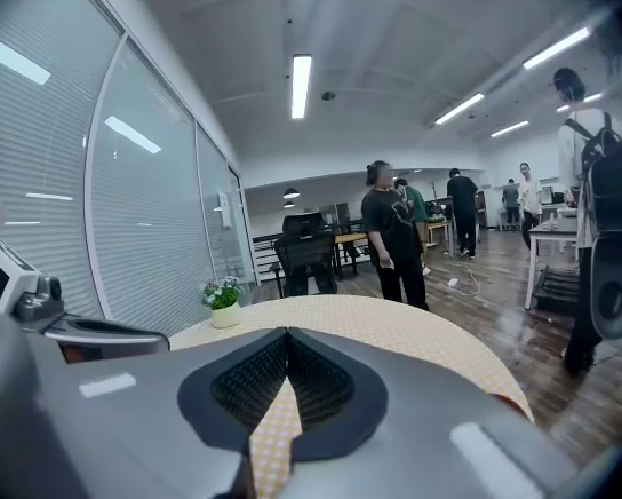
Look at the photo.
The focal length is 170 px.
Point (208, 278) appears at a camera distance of 131.9cm.
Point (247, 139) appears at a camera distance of 318.9cm.
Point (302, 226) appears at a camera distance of 129.0cm.
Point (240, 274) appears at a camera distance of 231.8cm.
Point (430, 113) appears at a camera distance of 331.0cm.
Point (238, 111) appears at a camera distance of 250.2cm.
